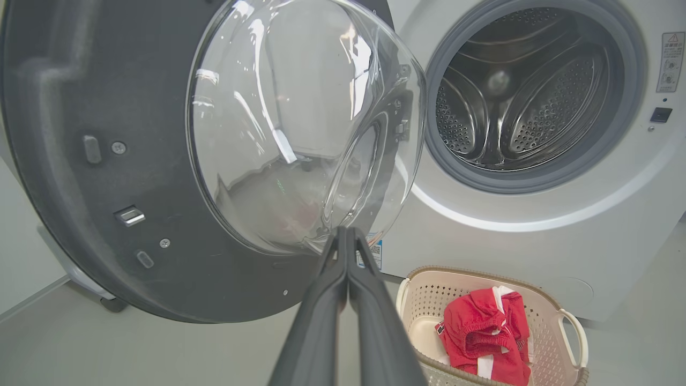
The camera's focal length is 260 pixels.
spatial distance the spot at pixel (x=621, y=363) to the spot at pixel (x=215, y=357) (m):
0.870
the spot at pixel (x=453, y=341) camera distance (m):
0.494
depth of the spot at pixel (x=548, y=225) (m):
0.506
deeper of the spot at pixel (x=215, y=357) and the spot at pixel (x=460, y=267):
spot at pixel (x=460, y=267)
